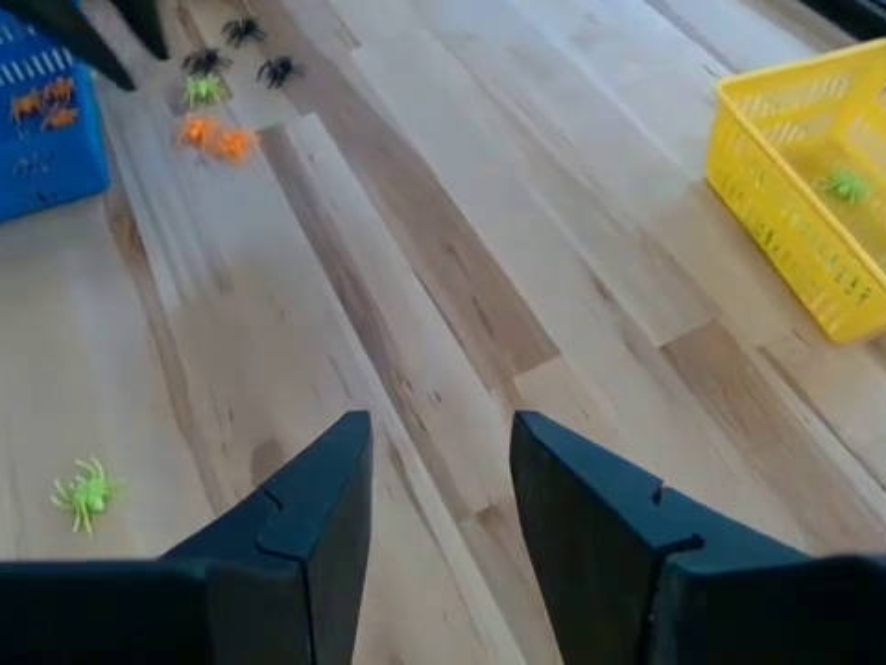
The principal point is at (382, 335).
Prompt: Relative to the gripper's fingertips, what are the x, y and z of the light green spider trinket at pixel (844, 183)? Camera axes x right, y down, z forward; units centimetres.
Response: (24.9, -10.4, 23.3)

